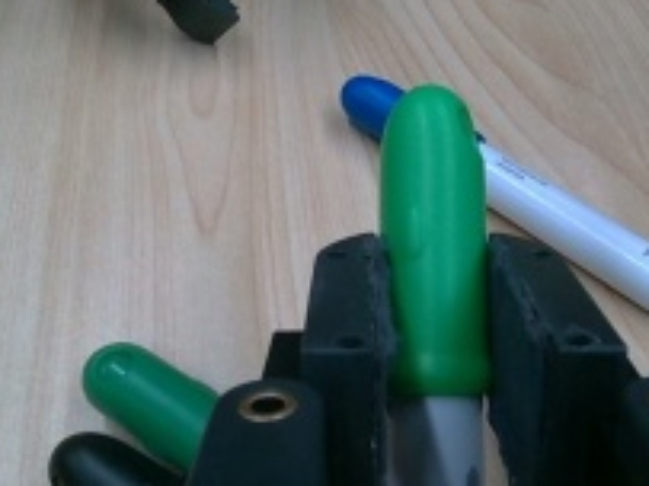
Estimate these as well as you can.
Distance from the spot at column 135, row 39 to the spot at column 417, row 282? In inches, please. They're about 7.3 inches apart.
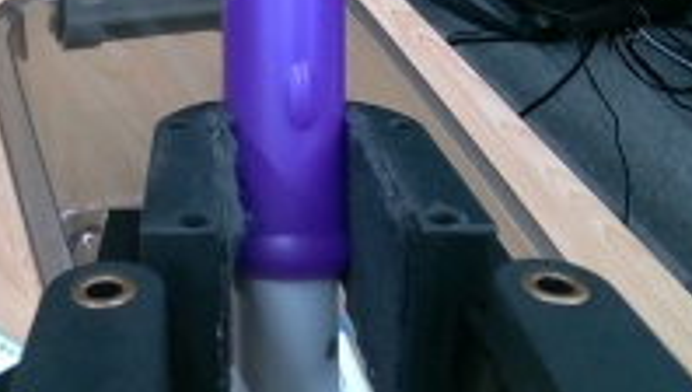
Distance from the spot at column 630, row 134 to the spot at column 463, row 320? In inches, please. They're about 66.7 inches apart.
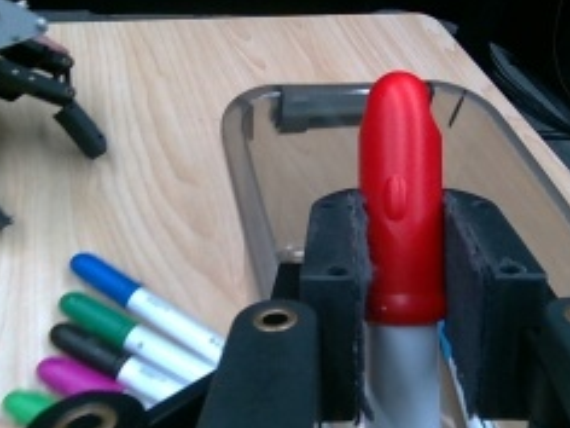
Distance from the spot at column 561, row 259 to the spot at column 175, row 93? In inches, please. They're about 13.4 inches apart.
